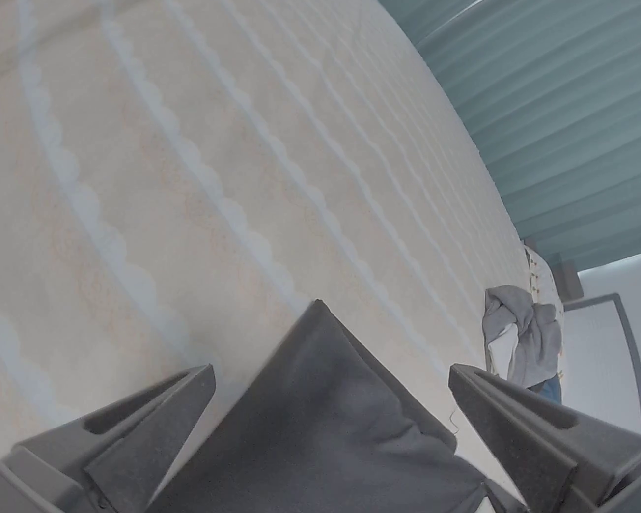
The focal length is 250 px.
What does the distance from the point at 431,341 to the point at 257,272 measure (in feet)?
0.767

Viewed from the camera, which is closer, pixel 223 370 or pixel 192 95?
pixel 223 370

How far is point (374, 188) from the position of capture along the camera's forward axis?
295mm

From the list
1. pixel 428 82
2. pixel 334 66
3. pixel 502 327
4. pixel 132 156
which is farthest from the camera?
pixel 428 82

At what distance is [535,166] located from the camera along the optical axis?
108.9 centimetres

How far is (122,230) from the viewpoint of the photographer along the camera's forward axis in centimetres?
12.4

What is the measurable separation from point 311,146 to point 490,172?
1.477 meters

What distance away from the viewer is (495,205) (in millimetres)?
841

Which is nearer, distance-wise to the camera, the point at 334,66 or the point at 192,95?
the point at 192,95

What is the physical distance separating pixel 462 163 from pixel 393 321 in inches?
24.85

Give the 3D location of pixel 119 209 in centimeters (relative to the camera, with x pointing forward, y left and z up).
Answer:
(12.5, 11.8, 2.6)

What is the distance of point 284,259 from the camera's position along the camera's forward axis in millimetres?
191

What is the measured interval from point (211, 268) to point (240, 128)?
12.0cm

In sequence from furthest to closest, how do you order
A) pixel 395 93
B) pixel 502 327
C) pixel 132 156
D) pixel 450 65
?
pixel 450 65 > pixel 395 93 > pixel 502 327 > pixel 132 156

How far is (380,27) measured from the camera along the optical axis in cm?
61.2

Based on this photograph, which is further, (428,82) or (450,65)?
(450,65)

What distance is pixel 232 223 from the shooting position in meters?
0.171

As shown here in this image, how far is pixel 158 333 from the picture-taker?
0.410 feet

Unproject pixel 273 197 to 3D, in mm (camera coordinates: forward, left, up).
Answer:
(199, 38, 47)

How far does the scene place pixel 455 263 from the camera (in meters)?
0.398

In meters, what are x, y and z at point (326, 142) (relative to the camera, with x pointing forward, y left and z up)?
(0.260, -0.006, 0.123)

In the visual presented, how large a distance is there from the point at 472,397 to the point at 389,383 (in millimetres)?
157

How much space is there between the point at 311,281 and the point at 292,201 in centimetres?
6.8
